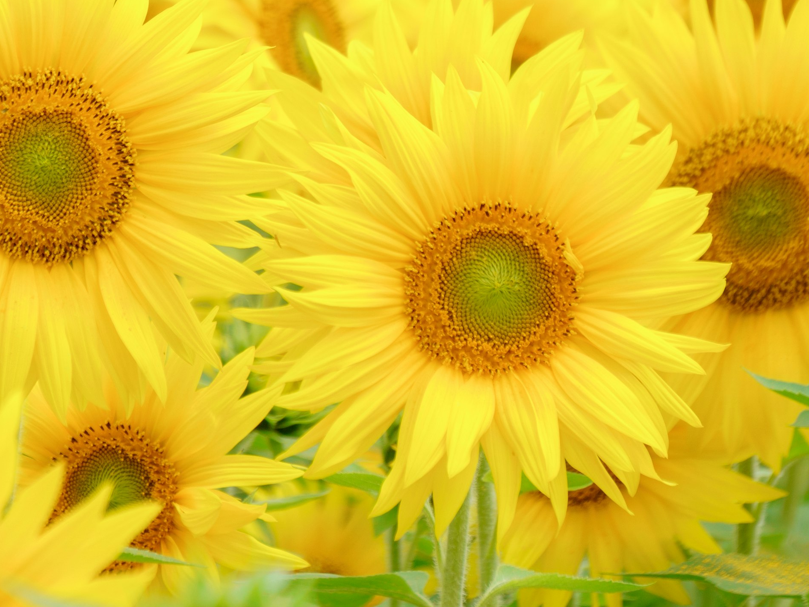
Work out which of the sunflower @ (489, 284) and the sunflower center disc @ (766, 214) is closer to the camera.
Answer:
the sunflower
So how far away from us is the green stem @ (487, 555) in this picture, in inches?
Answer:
about 34.9 in
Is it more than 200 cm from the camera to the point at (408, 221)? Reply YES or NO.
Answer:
NO
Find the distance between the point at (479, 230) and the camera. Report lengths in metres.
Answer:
about 0.881 m
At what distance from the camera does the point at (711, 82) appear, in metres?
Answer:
about 1.012 m
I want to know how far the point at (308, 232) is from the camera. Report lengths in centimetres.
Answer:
about 84.7 cm
